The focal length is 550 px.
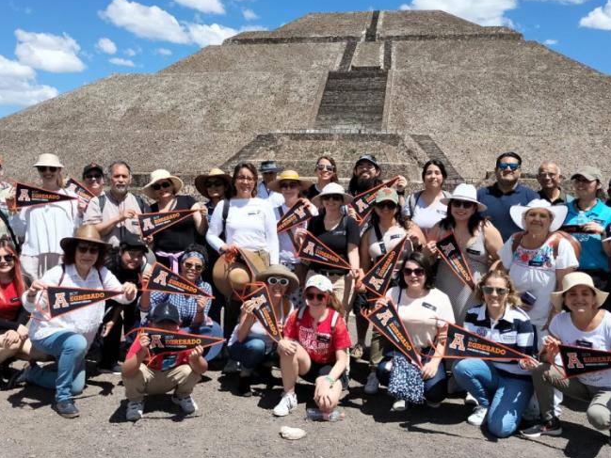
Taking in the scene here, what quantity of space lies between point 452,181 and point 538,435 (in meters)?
19.3

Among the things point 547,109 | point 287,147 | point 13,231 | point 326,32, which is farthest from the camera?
point 326,32

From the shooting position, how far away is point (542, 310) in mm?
5438

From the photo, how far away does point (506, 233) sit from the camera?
21.2 ft

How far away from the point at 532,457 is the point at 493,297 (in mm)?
1332

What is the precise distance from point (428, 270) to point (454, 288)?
613 mm

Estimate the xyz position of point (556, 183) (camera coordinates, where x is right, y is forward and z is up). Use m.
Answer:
(3.18, 7.05, 0.57)

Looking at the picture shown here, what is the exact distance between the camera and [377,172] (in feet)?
24.3

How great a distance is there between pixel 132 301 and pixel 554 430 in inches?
167

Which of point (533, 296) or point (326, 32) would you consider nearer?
point (533, 296)

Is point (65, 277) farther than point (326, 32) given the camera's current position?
No

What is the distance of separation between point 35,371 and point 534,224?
523 cm

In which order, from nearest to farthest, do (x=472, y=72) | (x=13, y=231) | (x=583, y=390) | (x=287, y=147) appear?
(x=583, y=390) → (x=13, y=231) → (x=287, y=147) → (x=472, y=72)

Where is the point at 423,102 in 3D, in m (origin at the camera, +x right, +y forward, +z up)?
(7.90, 37.23, 8.54)

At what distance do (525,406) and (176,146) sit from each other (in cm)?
2981

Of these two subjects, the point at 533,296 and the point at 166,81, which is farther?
the point at 166,81

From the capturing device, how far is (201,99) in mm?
39541

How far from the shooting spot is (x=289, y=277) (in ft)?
18.5

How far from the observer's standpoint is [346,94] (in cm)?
3935

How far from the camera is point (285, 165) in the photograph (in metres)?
22.8

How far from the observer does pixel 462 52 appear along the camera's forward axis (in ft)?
159

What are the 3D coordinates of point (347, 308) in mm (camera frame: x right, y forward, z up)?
(488, 6378, -925)

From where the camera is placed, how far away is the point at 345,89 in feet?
131
